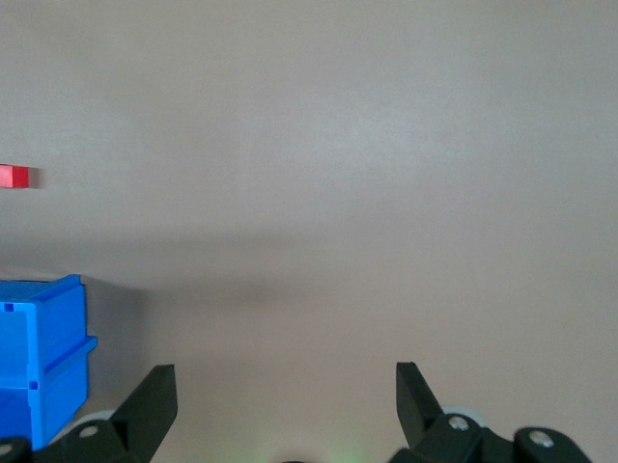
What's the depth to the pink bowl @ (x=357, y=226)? no pink bowl in this image
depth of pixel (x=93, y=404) about 705 mm
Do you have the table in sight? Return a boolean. true
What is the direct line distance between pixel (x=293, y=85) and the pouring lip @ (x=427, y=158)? not in view
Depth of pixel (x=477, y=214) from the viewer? about 645 mm
